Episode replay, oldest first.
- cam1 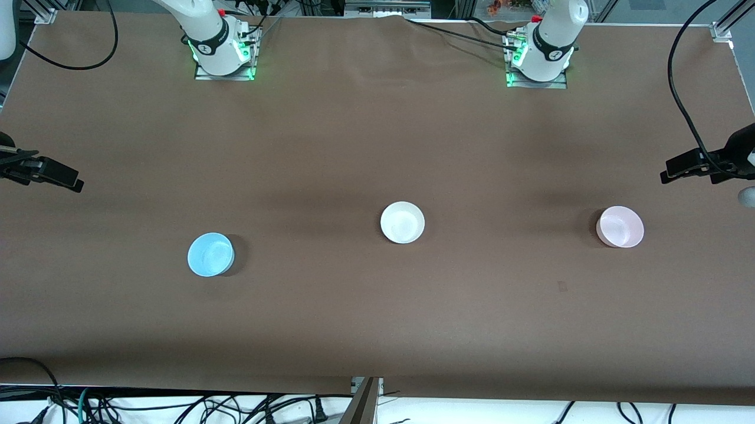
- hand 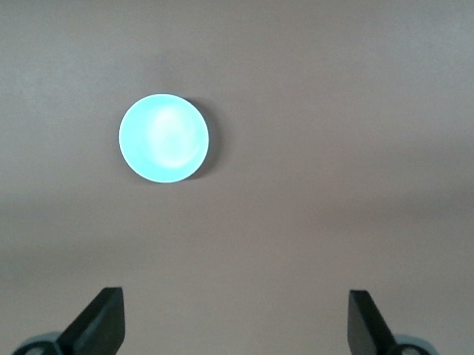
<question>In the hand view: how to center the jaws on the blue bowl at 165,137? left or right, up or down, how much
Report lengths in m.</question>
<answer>left 0.129, up 0.046</answer>
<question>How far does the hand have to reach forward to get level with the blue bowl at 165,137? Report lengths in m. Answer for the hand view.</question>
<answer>0.397</answer>
